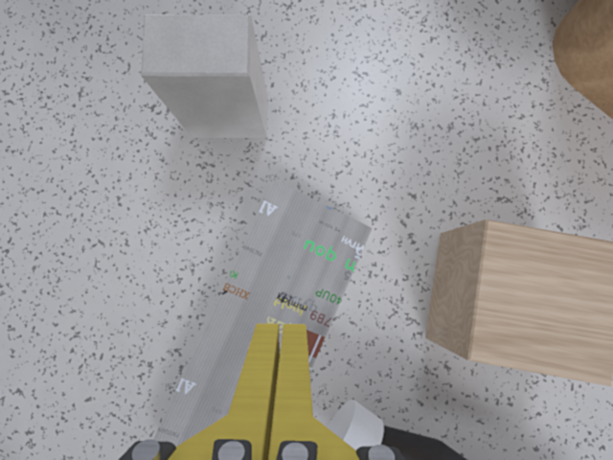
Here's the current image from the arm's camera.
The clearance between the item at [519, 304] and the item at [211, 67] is 9.3 centimetres.
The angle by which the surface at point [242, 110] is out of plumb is 0 degrees.
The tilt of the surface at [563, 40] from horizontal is 90 degrees.
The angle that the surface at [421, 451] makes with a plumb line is 27 degrees.
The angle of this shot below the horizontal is 84 degrees.
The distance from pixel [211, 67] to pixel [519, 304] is 13.0 centimetres.
